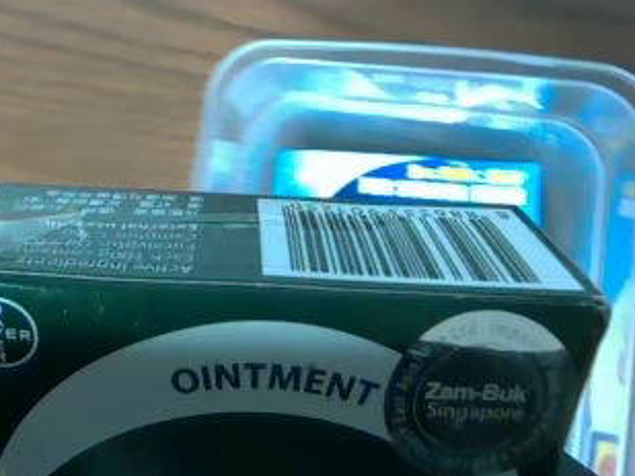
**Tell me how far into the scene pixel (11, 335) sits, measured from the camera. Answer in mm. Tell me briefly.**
Pixel (11, 335) is at a depth of 58 millimeters.

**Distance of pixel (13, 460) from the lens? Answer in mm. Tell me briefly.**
Pixel (13, 460) is at a depth of 63 millimeters.

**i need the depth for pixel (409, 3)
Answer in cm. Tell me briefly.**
Looking through the camera, pixel (409, 3) is about 30.4 centimeters away.

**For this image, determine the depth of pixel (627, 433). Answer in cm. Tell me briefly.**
Pixel (627, 433) sits 18.3 centimeters from the camera.

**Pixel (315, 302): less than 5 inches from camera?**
Yes

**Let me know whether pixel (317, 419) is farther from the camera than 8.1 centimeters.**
No

